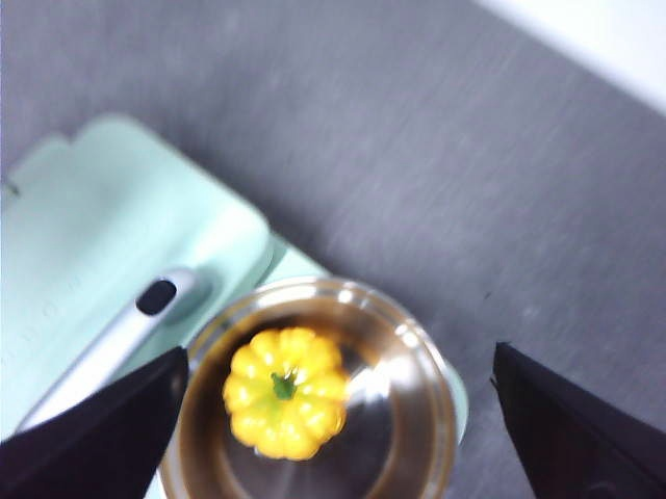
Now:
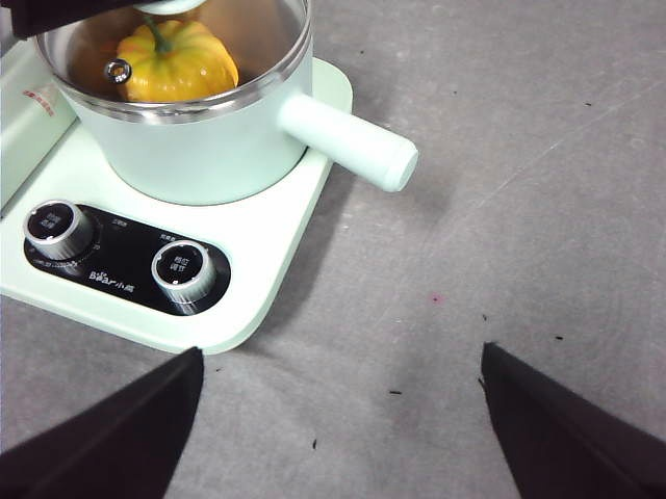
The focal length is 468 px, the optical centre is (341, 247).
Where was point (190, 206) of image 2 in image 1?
out of view
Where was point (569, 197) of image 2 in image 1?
out of view
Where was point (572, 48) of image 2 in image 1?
out of view
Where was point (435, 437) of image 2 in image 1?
out of view
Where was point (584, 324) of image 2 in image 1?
out of view
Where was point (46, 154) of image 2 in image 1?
hidden
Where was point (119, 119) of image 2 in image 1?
out of view
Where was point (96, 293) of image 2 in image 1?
out of view
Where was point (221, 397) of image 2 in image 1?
out of view
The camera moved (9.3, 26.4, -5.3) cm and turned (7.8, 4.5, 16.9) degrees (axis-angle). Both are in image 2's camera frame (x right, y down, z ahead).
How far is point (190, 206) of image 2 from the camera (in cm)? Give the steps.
In image 1: out of view, so can't triangulate
Depth by eye ~ 31.9 cm
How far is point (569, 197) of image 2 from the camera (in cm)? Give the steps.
In image 1: out of view, so can't triangulate
Depth by eye ~ 39.9 cm
